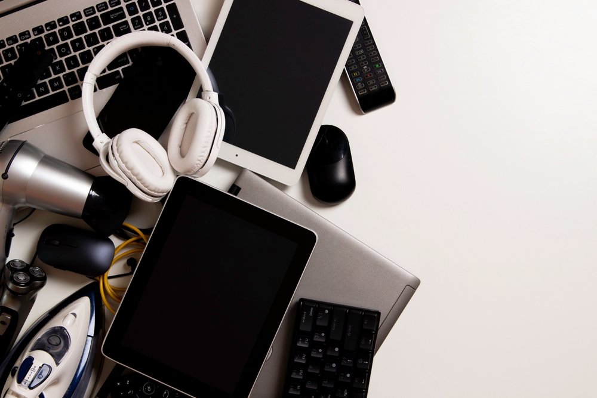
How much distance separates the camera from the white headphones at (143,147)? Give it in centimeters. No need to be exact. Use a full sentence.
Measured from the camera, the white headphones at (143,147) is 61 cm away.
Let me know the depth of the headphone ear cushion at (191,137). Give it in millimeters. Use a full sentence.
Relative to the camera, the headphone ear cushion at (191,137) sits at a depth of 618 mm.
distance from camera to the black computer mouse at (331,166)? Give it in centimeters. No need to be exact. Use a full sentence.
In this image, the depth of the black computer mouse at (331,166) is roughly 67 cm.
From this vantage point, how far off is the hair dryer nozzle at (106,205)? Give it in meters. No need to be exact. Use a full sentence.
From the lens, the hair dryer nozzle at (106,205) is about 0.64 m away.
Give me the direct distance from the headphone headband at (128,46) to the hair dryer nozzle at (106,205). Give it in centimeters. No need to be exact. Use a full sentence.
A string stretched from the headphone headband at (128,46) to the hair dryer nozzle at (106,205) would measure 20 cm.
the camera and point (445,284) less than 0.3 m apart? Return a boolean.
False
